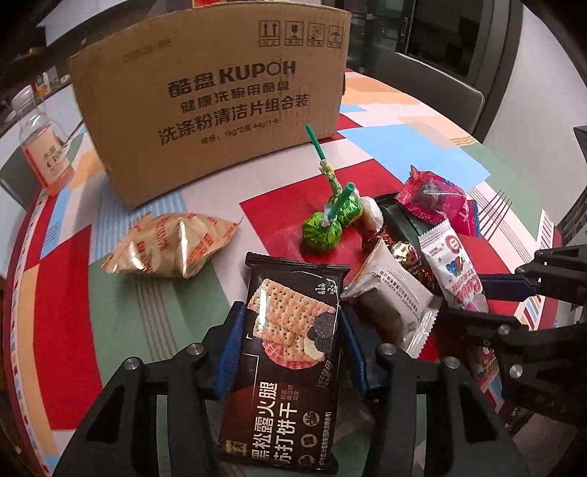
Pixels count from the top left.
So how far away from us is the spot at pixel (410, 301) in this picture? 0.102 m
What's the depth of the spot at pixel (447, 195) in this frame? 0.136 m
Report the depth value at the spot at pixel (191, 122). 0.138 m
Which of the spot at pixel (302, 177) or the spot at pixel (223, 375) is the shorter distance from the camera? the spot at pixel (223, 375)
